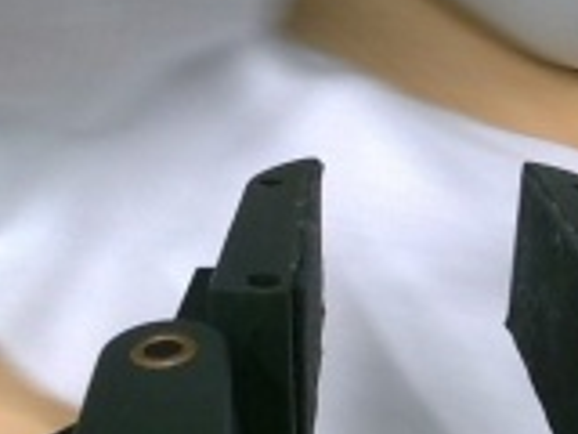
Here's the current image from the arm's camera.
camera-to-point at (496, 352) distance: 13.9 centimetres
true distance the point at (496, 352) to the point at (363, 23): 8.5 centimetres
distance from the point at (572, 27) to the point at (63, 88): 10.6 centimetres
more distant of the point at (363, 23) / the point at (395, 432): the point at (363, 23)
